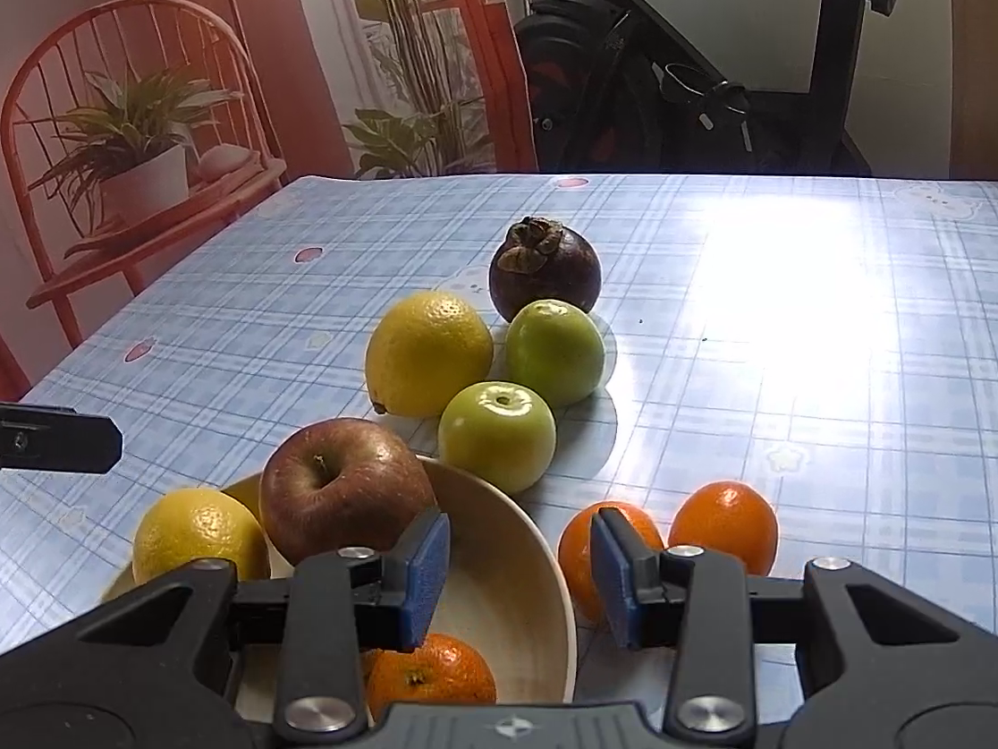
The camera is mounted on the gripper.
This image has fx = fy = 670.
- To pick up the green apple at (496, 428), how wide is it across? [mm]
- Best guess: 46 mm.
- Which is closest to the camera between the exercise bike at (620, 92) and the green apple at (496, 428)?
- That would be the green apple.
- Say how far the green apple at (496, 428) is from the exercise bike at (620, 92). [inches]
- 42.7 in
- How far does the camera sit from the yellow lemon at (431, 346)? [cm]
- Approximately 29.7 cm.
